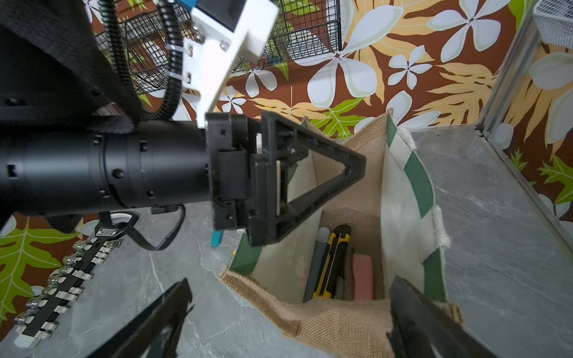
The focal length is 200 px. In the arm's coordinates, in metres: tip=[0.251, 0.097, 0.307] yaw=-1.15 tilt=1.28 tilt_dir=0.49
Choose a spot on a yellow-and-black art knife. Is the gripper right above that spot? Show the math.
Yellow-and-black art knife: at (335, 264)
Spot straight below the gripper: below the picture
Gap right in the picture ≈ 0.023 m
Gap up in the picture ≈ 0.130 m
Picture right, in the arm's axes = (cos(yaw), sin(yaw)) = (cos(-1.15), sin(-1.15)) = (0.408, -0.913)
Picture up, in the arm's axes = (-sin(yaw), cos(yaw)) = (0.913, 0.408)
Move = gap right × picture right + gap up × picture up = 0.023 × (0.408, -0.913) + 0.130 × (0.913, 0.408) = (0.128, 0.032) m
Target = tip + move = (0.251, 0.097) + (0.128, 0.032) = (0.379, 0.129) m
Distance to move = √(0.128² + 0.032²) = 0.132 m
Lined up (within 0.02 m)? 0.132 ≥ 0.02, so no
